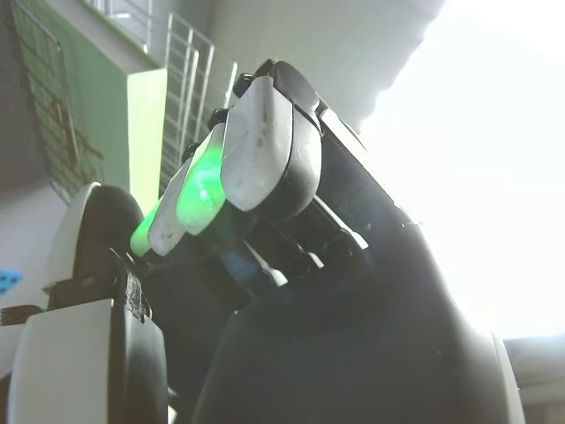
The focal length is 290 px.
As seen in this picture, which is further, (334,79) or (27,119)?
(334,79)

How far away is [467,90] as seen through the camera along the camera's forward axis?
33.3 cm

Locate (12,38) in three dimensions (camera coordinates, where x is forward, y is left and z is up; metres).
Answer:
(0.227, 0.237, 0.150)

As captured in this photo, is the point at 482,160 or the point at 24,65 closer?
the point at 24,65

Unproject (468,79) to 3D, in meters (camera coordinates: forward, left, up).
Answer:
(0.326, -0.194, 0.162)

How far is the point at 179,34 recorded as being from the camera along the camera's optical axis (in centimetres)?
35.2

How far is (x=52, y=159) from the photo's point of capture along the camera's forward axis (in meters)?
0.32

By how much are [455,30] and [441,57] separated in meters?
0.03

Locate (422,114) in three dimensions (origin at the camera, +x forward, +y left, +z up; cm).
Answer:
(36.5, -15.7, 13.5)

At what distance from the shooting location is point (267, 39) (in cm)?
38.6

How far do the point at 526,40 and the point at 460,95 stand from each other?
77 mm

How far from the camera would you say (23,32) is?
22.4cm

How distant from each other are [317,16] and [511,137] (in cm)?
27.8

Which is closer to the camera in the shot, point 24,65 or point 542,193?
point 24,65

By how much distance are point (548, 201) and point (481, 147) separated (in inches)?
4.64

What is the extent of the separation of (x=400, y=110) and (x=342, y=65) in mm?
94

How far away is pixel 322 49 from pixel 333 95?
0.191 ft

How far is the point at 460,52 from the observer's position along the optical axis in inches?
12.42

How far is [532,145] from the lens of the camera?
0.34 meters

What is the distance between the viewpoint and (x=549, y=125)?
1.049ft

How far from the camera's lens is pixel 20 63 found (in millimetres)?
242
